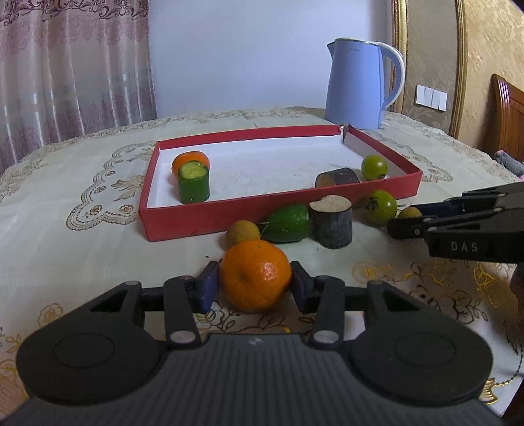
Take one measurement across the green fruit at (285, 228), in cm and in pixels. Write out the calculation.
Actual size: about 2.8 cm
Opposite edges: (280, 208), (289, 242)
Apparent size = sqrt((289 - 280)^2 + (242 - 208)^2) = 35 px
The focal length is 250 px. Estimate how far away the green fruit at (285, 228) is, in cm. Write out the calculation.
Depth = focal length * actual size / apparent size = 250 * 2.8 / 35 = 20.0 cm
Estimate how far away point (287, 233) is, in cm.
18.9
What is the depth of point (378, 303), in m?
0.074
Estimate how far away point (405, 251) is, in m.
0.180
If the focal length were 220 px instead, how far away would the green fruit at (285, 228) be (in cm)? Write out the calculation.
Depth = focal length * actual size / apparent size = 220 * 2.8 / 35 = 17.6 cm
